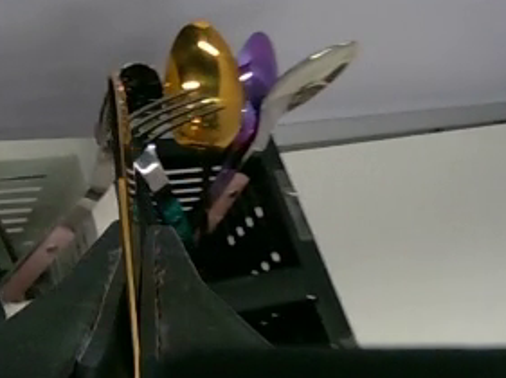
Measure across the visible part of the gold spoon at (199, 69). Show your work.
Actual span ≈ 6.8 cm
Endpoints: (191, 21), (214, 149)
Span in the image = √((214 − 191)² + (149 − 21)²) = 130 px
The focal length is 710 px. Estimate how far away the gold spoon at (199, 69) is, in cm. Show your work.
Depth = focal length × actual span ÷ span in the image = 710 × 6.8 ÷ 130 = 37.1 cm
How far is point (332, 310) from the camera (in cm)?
36.6
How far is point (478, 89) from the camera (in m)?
0.697
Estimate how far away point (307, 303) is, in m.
0.367
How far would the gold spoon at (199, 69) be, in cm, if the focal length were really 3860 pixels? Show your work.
Depth = focal length × actual span ÷ span in the image = 3860 × 6.8 ÷ 130 = 201.9 cm
